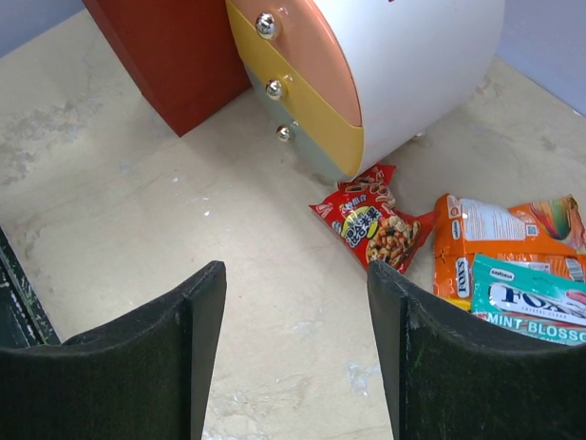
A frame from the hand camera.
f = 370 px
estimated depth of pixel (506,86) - 52.5 centimetres.
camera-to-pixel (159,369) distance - 7.9 centimetres.
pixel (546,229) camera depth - 40.1 centimetres.
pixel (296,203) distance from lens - 48.2 centimetres.
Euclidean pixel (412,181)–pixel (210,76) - 29.3 centimetres.
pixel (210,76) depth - 48.1 centimetres.
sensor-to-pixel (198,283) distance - 11.4 centimetres.
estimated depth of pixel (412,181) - 48.0 centimetres.
